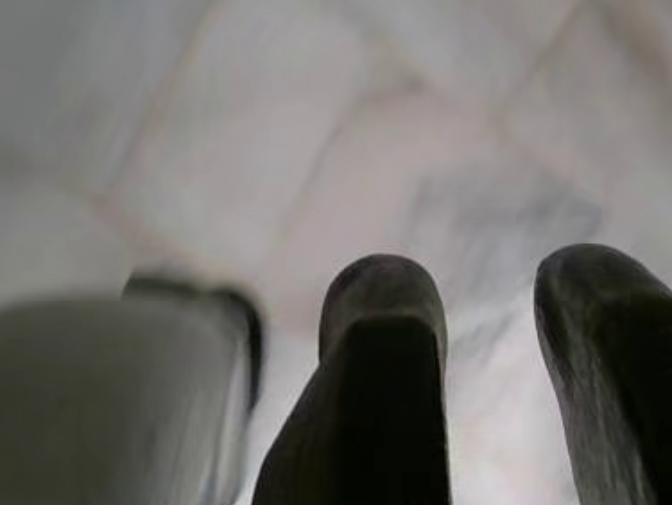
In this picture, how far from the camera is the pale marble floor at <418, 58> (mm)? 663 millimeters or so.
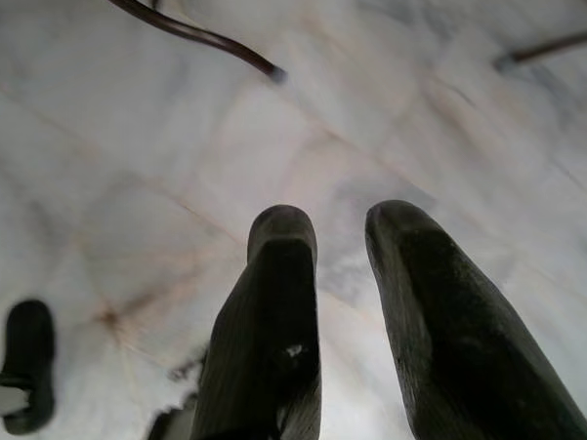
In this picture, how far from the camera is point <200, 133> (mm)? 683 millimeters or so.
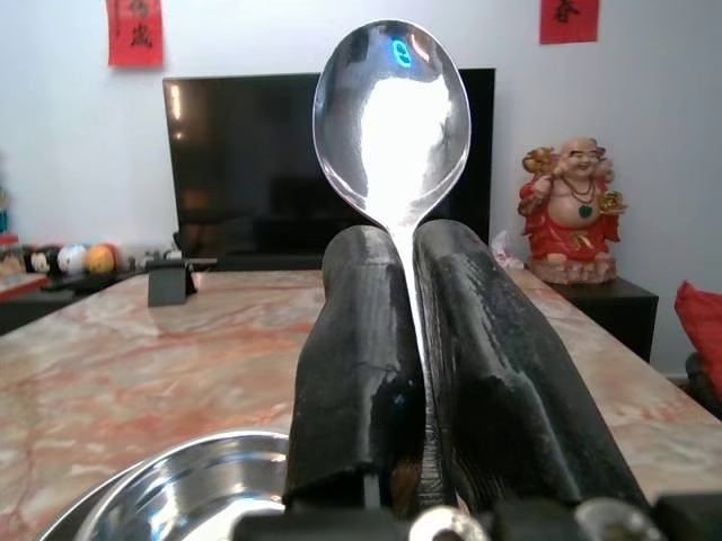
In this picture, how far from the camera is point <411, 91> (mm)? 114 millimeters or so.
